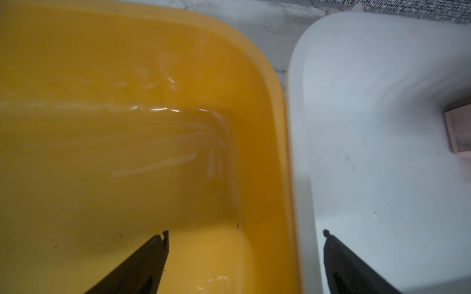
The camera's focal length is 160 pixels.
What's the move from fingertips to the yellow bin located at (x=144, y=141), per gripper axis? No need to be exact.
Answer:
Left by 8cm, then up by 3cm, then forward by 6cm
